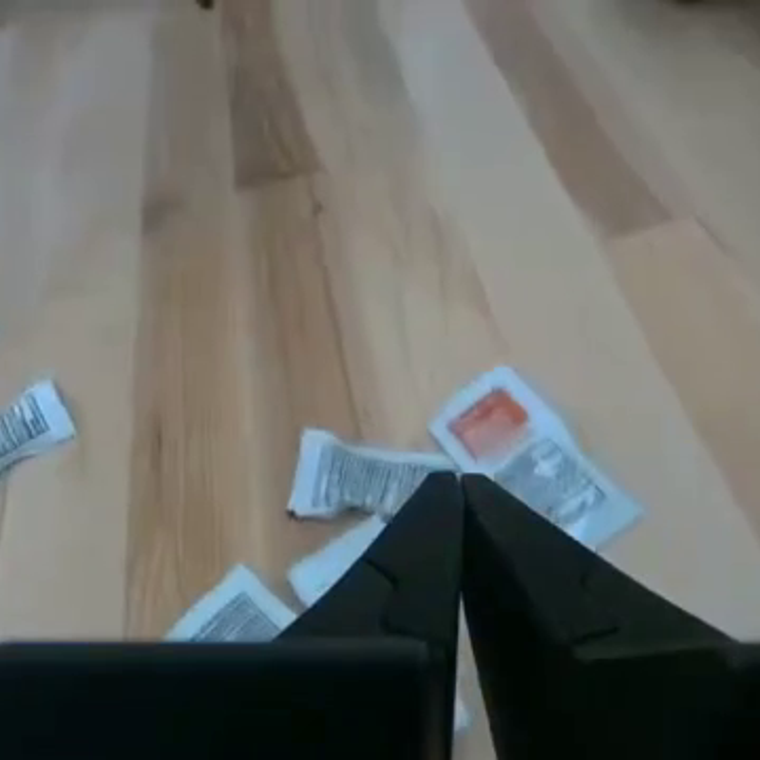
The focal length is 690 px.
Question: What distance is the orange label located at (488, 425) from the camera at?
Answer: around 8.3 inches

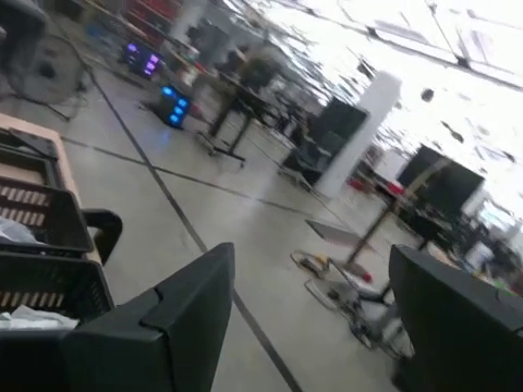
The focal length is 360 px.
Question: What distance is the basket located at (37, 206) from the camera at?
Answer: around 15.6 inches

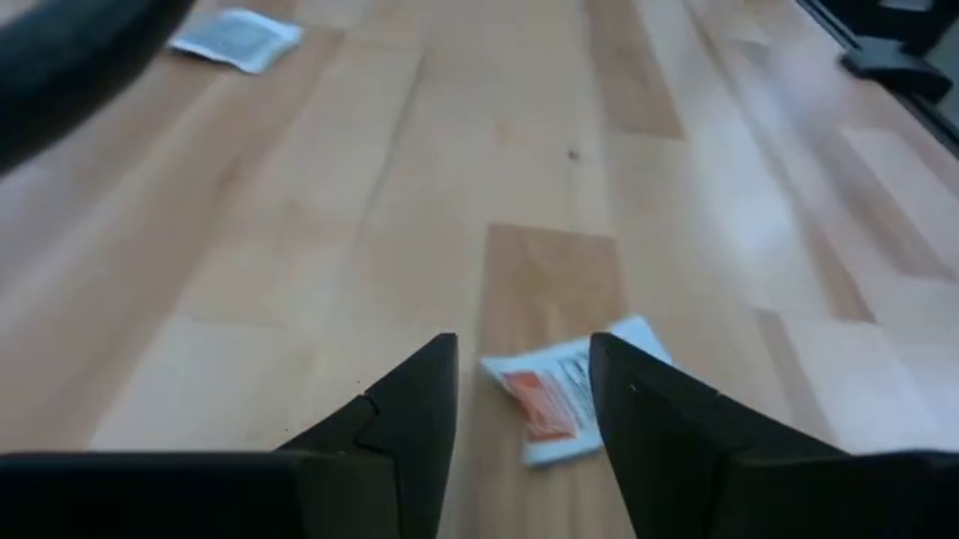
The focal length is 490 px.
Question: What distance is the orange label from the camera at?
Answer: around 5.2 inches

